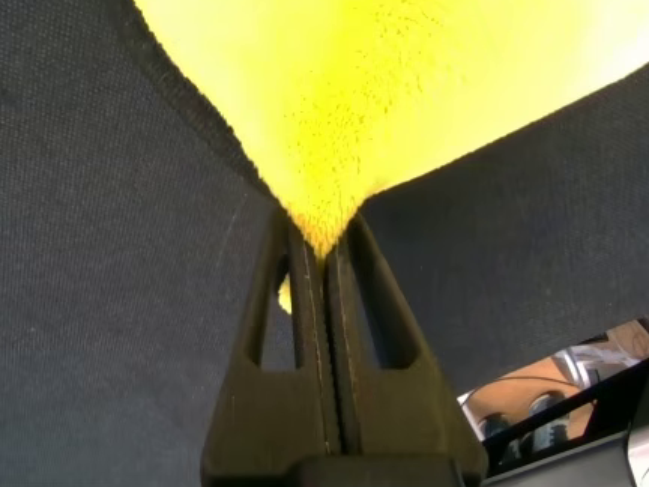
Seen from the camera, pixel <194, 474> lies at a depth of 324 millimeters.
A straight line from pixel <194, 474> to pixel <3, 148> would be 244 millimeters long.
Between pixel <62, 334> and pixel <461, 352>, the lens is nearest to pixel <62, 334>.
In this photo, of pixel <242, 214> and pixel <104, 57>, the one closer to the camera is pixel <104, 57>.
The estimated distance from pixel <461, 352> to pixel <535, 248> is 76 millimeters.
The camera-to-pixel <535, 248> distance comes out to 265 millimeters.
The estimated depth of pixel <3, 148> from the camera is 186 millimeters.
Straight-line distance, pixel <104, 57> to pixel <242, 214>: 88 millimeters.
